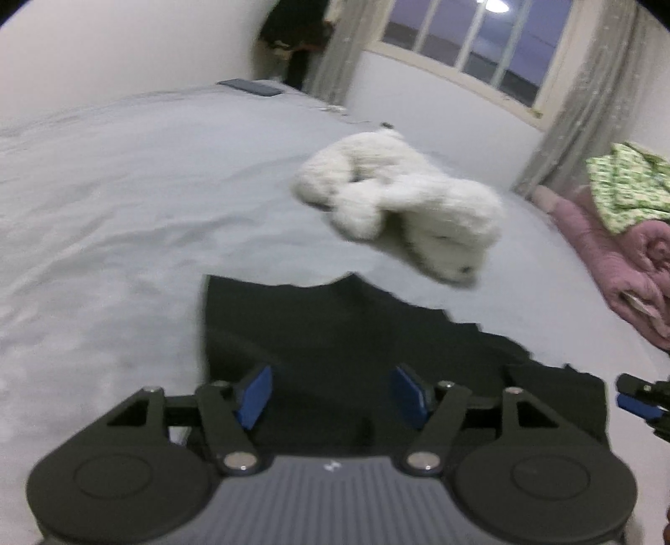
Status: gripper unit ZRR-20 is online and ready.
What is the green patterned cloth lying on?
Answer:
A folded pink quilt or blanket
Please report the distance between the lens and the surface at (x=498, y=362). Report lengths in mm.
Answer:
258 millimeters
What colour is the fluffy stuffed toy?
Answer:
The fluffy stuffed toy is white.
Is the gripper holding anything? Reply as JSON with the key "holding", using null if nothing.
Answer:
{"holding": null}
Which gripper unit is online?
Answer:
The gripper unit that is online is ZRR-20.
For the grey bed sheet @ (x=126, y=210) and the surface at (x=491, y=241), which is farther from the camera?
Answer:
The surface at (x=491, y=241)
